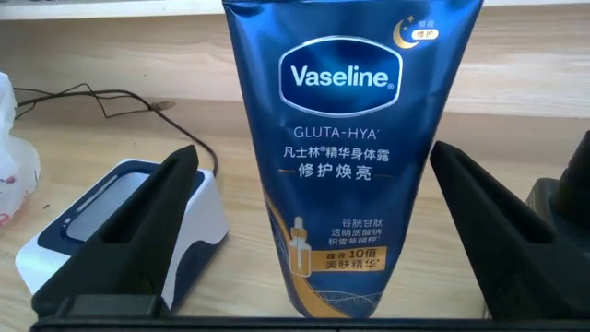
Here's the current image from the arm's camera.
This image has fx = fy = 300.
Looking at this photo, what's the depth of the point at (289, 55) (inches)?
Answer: 3.5
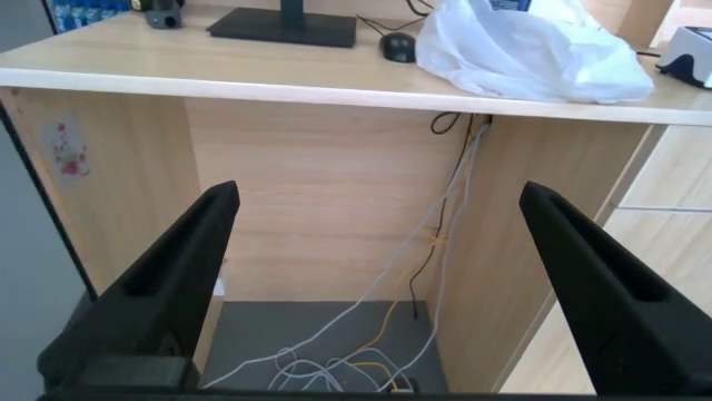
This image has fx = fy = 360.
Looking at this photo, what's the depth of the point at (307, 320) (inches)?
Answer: 48.4
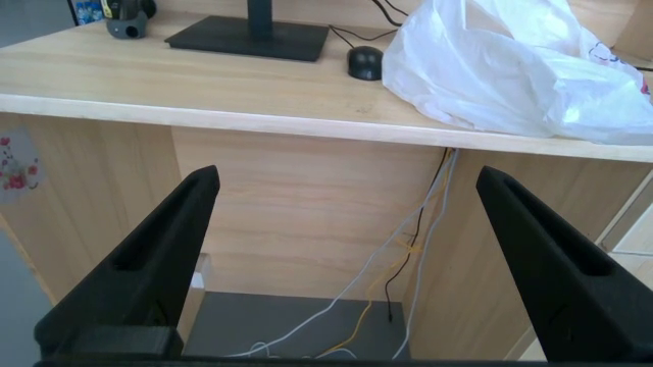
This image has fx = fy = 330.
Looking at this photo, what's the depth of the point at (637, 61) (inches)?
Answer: 25.9
